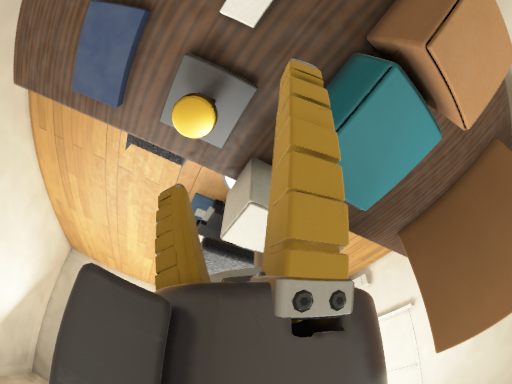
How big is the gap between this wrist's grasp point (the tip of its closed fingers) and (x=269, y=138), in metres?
0.264

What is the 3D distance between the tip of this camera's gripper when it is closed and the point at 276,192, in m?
0.085

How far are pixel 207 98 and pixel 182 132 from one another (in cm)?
6.5

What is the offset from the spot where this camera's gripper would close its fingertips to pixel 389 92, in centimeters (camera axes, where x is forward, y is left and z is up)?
(5.1, -16.7, 11.3)

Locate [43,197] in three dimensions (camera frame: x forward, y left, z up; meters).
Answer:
(1.489, 2.697, -0.070)

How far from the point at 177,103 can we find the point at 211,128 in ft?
0.208

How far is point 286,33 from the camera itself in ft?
0.814

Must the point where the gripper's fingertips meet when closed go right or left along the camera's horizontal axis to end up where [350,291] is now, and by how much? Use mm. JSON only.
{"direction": "right", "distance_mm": 18}

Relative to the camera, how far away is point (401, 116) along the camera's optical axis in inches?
8.33

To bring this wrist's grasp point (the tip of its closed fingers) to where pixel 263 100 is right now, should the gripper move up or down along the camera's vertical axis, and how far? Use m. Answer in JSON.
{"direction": "up", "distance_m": 0.151}

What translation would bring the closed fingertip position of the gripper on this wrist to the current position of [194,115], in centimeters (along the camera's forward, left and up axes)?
(12.2, 9.1, 9.6)

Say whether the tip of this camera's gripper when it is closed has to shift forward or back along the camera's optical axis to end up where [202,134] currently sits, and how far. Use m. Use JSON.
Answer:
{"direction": "forward", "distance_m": 0.144}

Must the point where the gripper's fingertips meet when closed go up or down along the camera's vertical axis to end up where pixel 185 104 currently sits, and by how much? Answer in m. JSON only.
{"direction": "up", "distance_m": 0.109}

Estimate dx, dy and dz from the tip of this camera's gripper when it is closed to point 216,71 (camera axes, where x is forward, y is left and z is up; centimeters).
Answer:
(13.6, 6.7, 18.0)

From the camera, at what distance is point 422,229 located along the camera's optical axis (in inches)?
20.36

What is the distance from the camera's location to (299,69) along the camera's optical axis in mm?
76

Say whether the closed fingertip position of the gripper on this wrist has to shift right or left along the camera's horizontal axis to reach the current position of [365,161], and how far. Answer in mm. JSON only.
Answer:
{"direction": "right", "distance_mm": 162}

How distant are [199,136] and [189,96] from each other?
0.064m

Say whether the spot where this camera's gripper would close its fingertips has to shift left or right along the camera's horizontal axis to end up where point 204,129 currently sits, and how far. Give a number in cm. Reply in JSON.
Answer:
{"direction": "left", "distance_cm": 7.9}

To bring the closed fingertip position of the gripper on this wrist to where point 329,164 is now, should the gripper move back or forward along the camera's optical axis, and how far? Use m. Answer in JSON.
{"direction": "back", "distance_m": 0.087}
